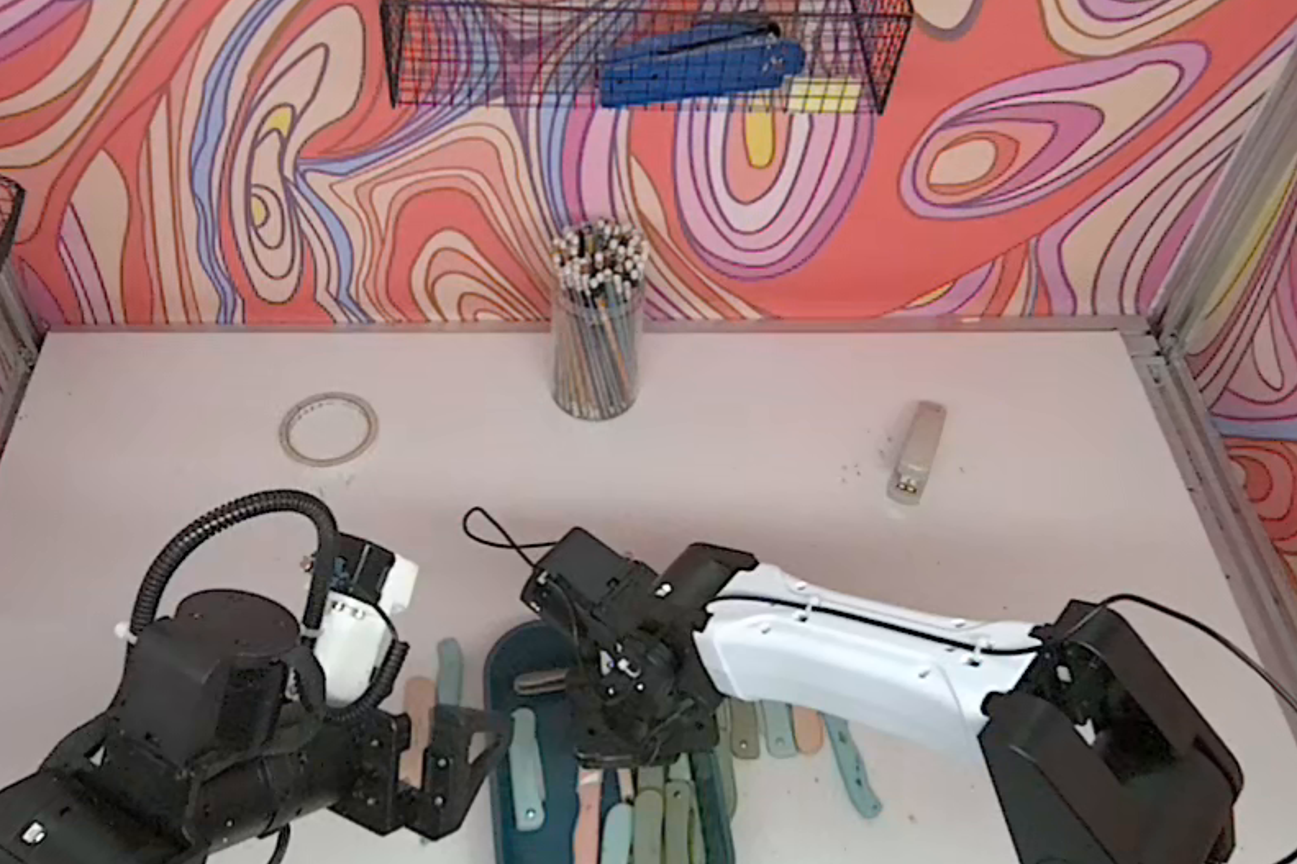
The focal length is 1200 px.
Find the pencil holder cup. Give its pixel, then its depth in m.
(597, 269), 1.018 m
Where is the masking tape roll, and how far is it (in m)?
(328, 430), 1.151 m
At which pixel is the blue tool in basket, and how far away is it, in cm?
(743, 56), 92.2 cm
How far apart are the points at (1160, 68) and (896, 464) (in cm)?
41.4
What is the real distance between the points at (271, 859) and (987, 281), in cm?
94.3
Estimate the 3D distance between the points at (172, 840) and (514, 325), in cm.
80.5
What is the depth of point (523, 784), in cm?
91.6
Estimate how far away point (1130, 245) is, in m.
1.207
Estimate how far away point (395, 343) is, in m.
1.252
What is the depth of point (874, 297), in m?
1.251
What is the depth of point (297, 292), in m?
1.229
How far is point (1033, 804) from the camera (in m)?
0.505
